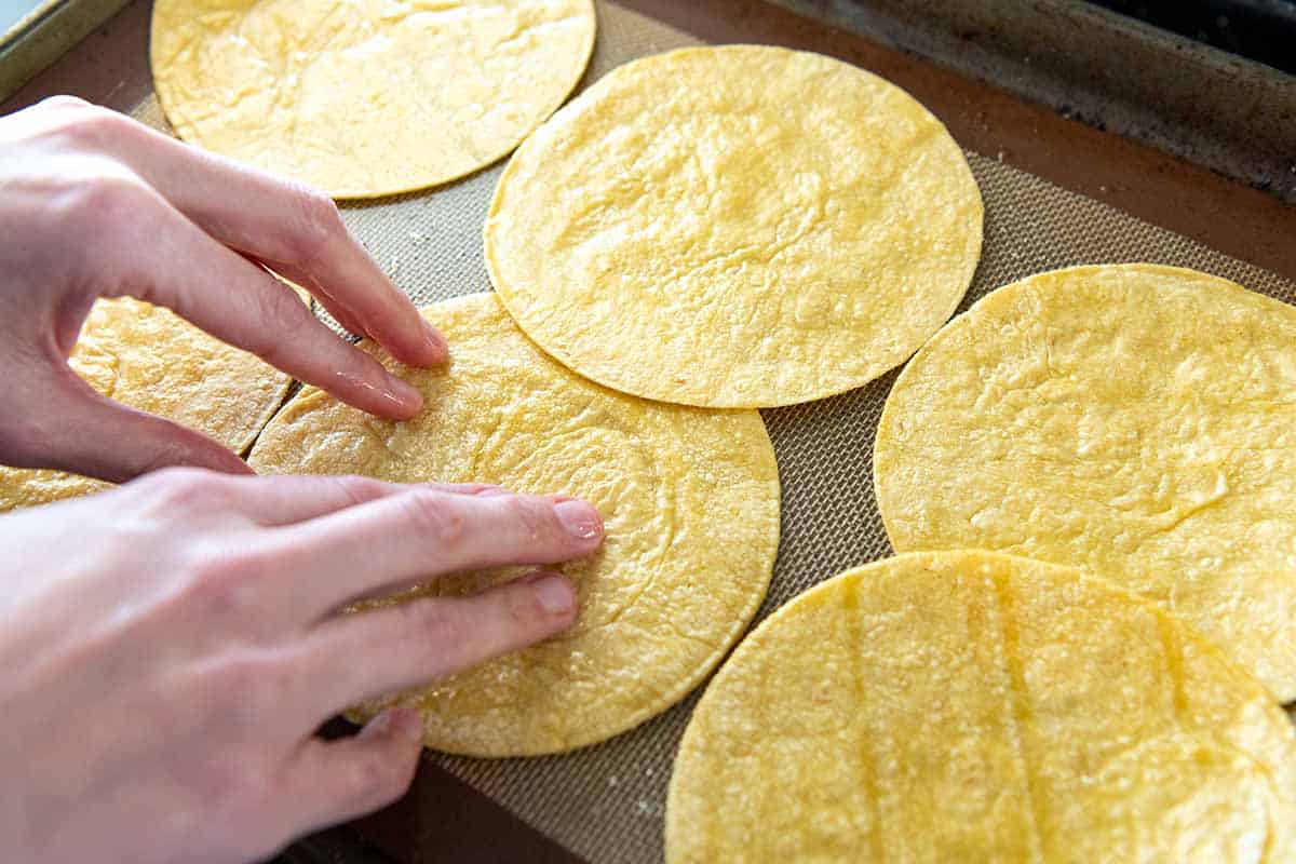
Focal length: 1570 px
Q: In this image, is the round tortilla @ column 595, row 457 narrower than 6cm? (yes/no)
A: no
Q: depth of the round tortilla @ column 595, row 457
A: 46.1cm
